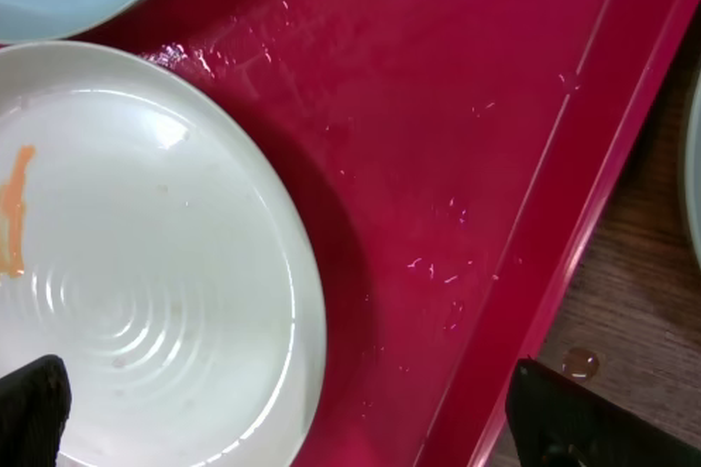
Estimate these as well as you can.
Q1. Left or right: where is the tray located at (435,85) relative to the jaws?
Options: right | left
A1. right

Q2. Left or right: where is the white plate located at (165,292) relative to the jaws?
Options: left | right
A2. left

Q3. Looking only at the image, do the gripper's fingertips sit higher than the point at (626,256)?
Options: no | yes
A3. no

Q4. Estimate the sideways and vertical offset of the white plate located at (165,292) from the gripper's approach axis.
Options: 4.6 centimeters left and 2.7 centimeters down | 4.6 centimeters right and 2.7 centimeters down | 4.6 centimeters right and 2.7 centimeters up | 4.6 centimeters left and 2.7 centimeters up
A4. 4.6 centimeters left and 2.7 centimeters down

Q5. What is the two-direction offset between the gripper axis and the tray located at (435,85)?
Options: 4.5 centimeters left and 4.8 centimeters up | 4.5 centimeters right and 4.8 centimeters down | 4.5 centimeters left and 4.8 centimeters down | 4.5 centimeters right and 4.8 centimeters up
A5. 4.5 centimeters right and 4.8 centimeters up

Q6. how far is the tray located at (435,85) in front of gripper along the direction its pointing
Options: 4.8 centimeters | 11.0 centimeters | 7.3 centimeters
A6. 7.3 centimeters

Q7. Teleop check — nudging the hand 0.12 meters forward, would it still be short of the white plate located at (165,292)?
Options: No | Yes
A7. No

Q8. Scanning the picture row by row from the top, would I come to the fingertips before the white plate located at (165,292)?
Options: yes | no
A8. no

